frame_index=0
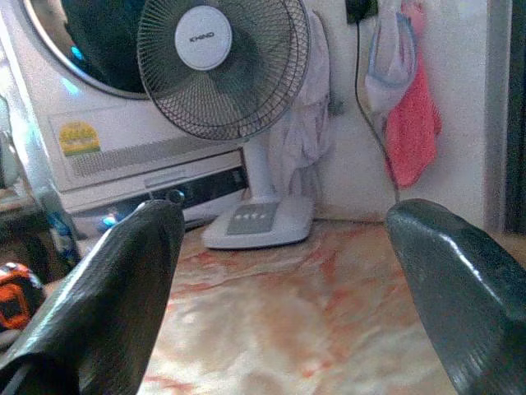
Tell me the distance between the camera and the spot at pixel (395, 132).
70.8 cm

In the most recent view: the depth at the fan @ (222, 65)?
62.6 cm

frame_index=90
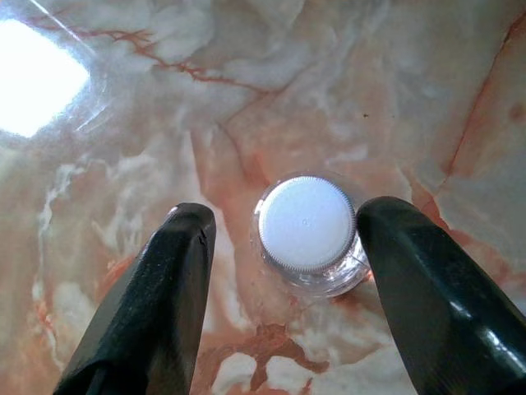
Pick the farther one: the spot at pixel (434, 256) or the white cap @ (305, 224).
the white cap @ (305, 224)

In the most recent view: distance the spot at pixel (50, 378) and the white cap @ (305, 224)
25.7 cm

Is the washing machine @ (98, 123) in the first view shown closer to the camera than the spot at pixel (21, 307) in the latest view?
no

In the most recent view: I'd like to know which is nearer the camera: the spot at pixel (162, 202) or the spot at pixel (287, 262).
the spot at pixel (287, 262)

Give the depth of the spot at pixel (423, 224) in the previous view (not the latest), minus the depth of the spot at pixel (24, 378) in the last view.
-16.6 cm

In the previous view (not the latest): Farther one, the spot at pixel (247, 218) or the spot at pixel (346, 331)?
the spot at pixel (247, 218)

